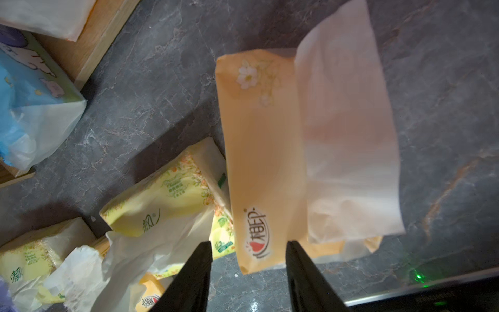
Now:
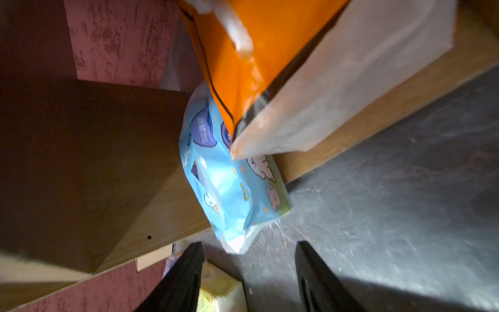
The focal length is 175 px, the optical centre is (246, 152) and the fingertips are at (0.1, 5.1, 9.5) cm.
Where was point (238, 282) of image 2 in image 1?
[76, 218]
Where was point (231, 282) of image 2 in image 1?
[66, 223]
